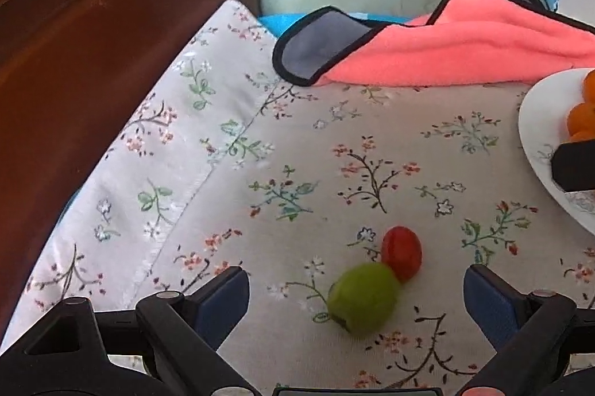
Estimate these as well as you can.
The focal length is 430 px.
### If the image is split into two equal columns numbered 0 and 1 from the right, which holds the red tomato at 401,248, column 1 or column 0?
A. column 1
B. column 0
B

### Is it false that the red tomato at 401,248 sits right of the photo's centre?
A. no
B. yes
A

